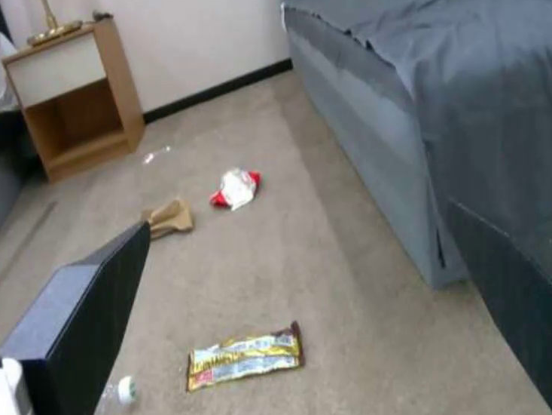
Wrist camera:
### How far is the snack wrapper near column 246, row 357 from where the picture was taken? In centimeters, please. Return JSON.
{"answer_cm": 62.8}

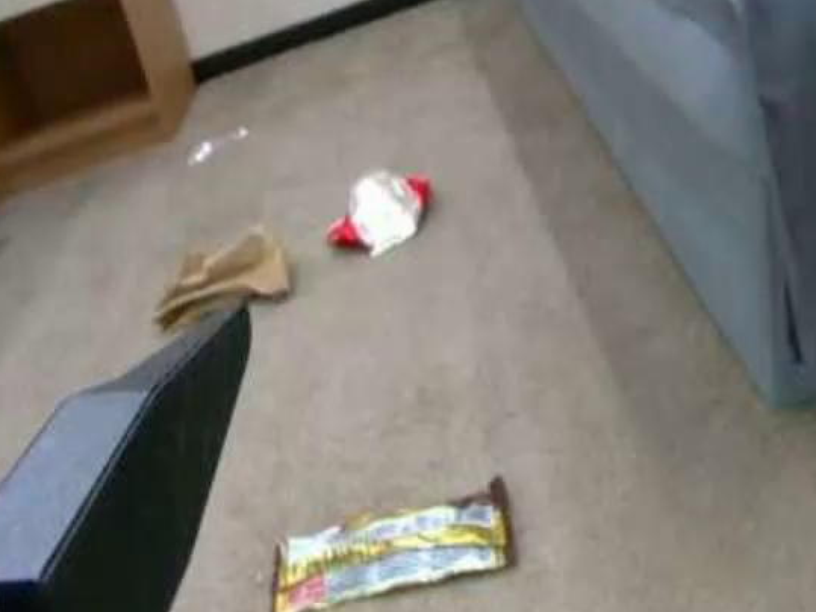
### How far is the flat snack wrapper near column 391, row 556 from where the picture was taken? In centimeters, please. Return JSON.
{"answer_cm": 60.7}

